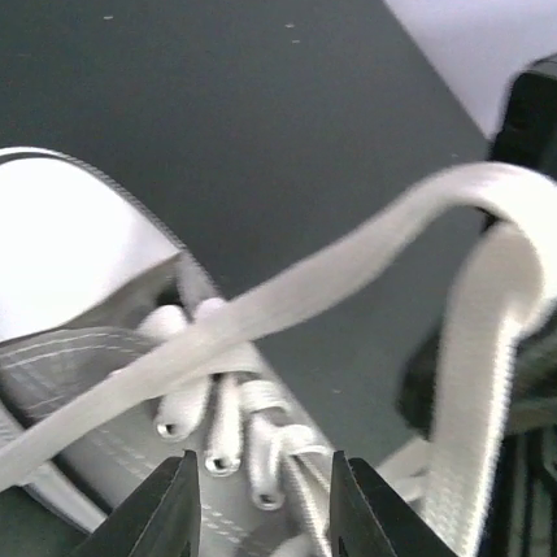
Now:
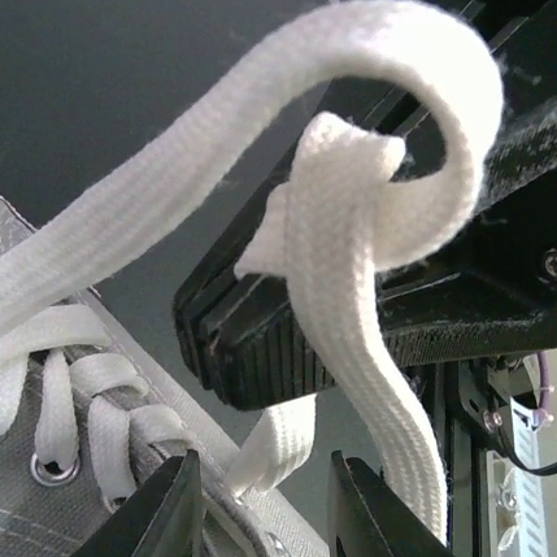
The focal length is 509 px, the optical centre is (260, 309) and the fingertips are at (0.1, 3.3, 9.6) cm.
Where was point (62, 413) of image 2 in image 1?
[229, 423]
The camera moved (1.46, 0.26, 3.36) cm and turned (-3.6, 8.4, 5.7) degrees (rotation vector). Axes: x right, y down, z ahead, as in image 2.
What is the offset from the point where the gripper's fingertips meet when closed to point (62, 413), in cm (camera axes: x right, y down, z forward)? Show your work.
In image 1: (229, 423)
Lens distortion: small
Without the rotation = (229, 423) rotated by (3.6, -8.4, -5.7) degrees = (164, 398)
Shift in x = 164 - 62 = 102 px
Pixels from centre = 164 - 260 = -96 px
Depth = (focal length * move right - pixels from centre * move ahead) / shift = (509 * 1.46 - (-96) * 3.36) / 102 = (743.14 - (-322.56)) / 102 = 1065.7 / 102 = 10.4 cm
Right of the camera = (x - centre x) * depth / focal length = (62 - 260) * 10.4 / 509 = -4.0 cm
Down from the camera = (y - centre y) * depth / focal length = (413 - 309) * 10.4 / 509 = 2.1 cm
From the fingertips = (right, down, depth) - fingertips = (-4.0, 2.1, 10.4) - (0.1, 3.3, 9.6) = (-4.1, -1.2, 0.8) cm
If I closed now, would that point be between the fingertips? maybe
